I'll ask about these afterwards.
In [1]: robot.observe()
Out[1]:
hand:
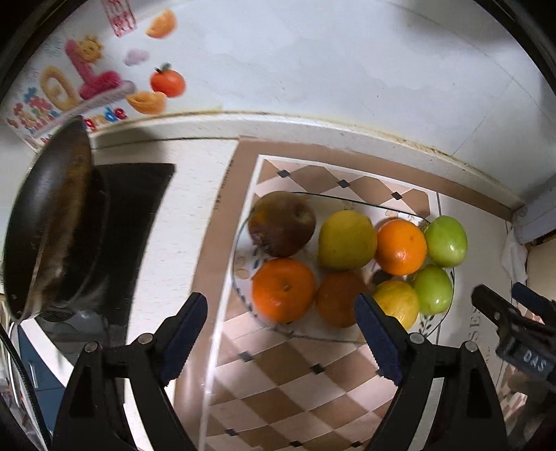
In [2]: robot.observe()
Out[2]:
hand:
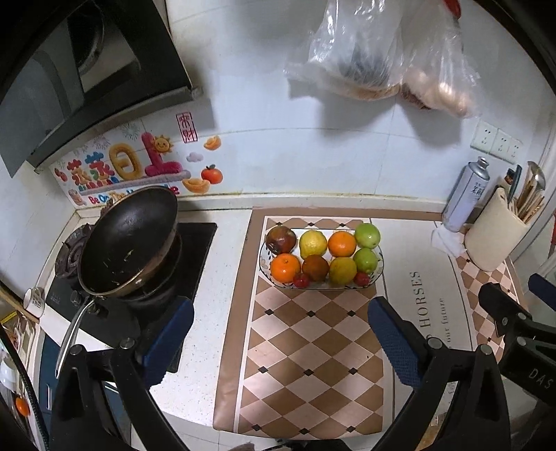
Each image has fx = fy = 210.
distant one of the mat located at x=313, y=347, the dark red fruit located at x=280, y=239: the dark red fruit
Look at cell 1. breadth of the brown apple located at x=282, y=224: 2.6 inches
